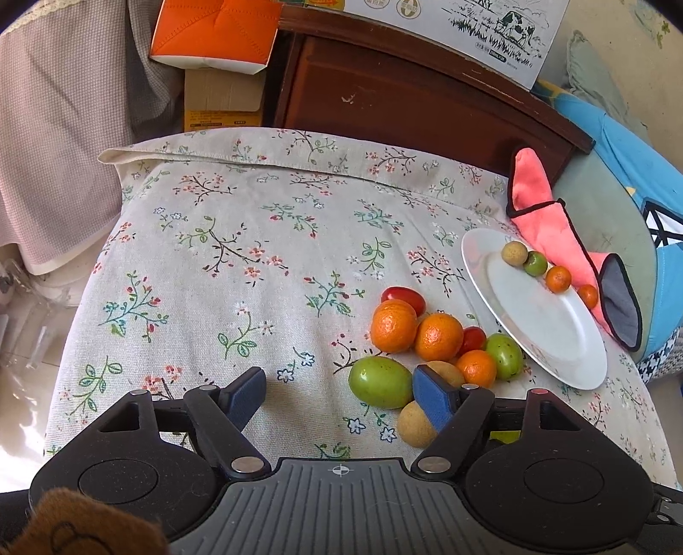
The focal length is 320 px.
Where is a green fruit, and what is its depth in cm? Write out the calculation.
Location: (378, 380)
Edges: (380, 356), (380, 408)
Apparent span = 408 − 356 = 52 px
Actual span ≈ 2.7 cm
Depth = focal length × actual span ÷ apparent span = 320 × 2.7 ÷ 52 = 16.6 cm
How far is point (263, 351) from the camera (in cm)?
17.6
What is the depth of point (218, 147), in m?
0.29
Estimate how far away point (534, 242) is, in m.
0.39
